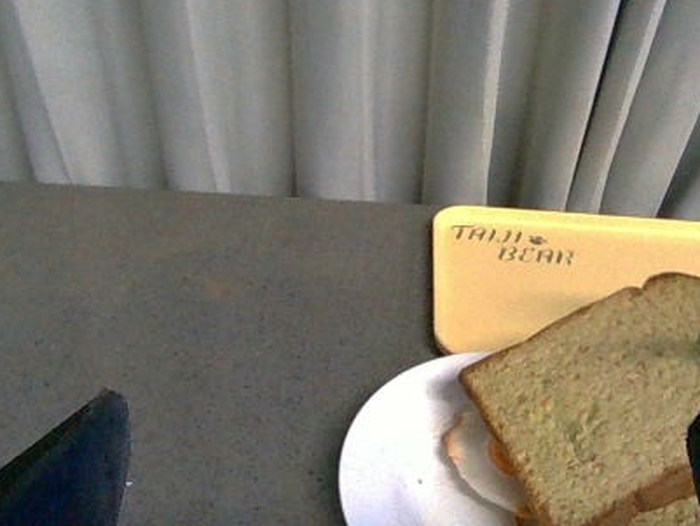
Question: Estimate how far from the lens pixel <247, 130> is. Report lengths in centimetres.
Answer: Its depth is about 67.4 centimeters.

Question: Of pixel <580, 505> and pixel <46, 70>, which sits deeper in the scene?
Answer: Probably pixel <46, 70>.

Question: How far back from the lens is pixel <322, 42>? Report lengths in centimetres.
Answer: Pixel <322, 42> sits about 60.1 centimeters away.

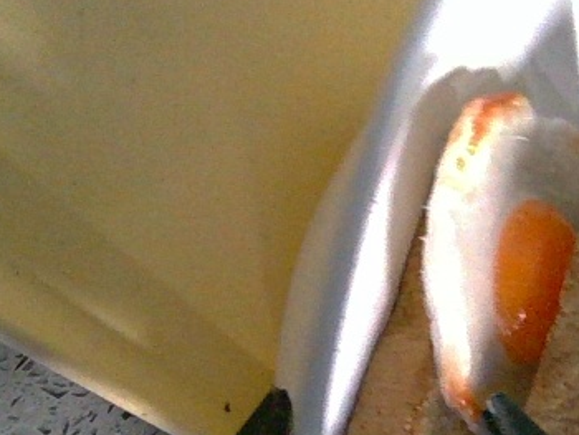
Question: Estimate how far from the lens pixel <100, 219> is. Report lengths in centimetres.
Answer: Its depth is about 11.3 centimeters.

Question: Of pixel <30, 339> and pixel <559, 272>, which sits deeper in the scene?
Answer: Probably pixel <559, 272>.

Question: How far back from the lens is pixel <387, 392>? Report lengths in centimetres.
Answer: Pixel <387, 392> sits about 13.0 centimeters away.

